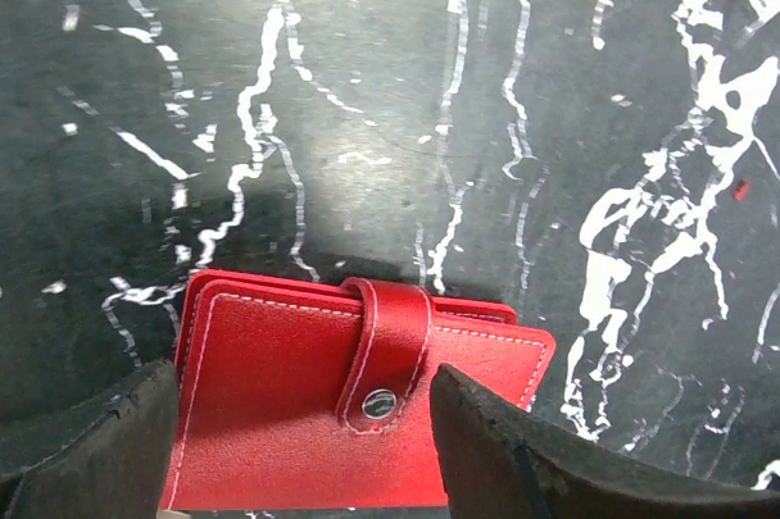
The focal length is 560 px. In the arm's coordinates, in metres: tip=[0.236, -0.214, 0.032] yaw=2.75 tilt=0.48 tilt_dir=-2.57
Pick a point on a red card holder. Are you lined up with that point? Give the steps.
Red card holder: at (311, 360)
Spot straight below the gripper: (301, 368)
Error right in the image: about 0.001 m
Error up in the image: about 0.006 m
Image right, in the arm's axes = (cos(yaw), sin(yaw)) = (cos(2.75), sin(2.75)) = (-0.924, 0.382)
Image up, in the arm's axes = (-sin(yaw), cos(yaw)) = (-0.382, -0.924)
Move = error right * image right + error up * image up = 0.001 * (-0.924, 0.382) + 0.006 * (-0.382, -0.924) = (-0.003, -0.005) m
Goal = tip + move = (0.236, -0.214) + (-0.003, -0.005) = (0.233, -0.219) m
Distance to move = sqrt((-0.003)^2 + (-0.005)^2) = 0.006 m
Lined up (within 0.02 m)? 0.006 < 0.02, so yes
